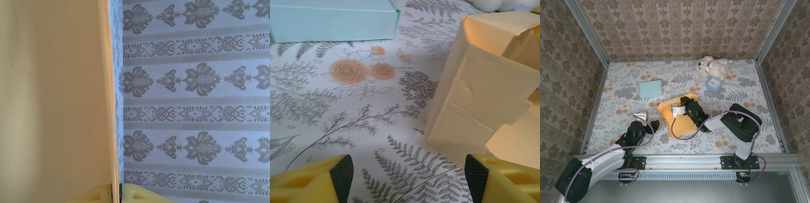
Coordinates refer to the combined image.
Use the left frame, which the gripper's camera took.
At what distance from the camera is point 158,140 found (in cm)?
51.6

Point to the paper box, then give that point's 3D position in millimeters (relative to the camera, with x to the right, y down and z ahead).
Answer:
(8, 83), at (-65, -9, 116)

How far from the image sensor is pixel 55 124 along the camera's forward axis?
122 mm

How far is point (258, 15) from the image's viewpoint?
1.609 feet

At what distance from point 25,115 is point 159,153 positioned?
0.422 m

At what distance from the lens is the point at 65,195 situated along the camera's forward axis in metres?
0.127

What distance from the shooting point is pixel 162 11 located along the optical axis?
0.527m

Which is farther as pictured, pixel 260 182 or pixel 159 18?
pixel 159 18

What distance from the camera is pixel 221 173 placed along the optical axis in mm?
490

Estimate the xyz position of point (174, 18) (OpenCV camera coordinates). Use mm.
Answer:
(84, -177, 521)

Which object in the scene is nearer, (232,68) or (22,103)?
(22,103)

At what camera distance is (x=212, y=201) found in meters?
0.490

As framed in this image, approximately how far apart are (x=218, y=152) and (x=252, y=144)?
66 millimetres

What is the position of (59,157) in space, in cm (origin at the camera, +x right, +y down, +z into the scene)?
(-4.1, 3.0, 12.5)

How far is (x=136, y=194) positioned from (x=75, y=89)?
0.061m

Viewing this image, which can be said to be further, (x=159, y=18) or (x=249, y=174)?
(x=159, y=18)

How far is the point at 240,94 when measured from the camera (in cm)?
49.0

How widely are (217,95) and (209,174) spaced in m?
0.160
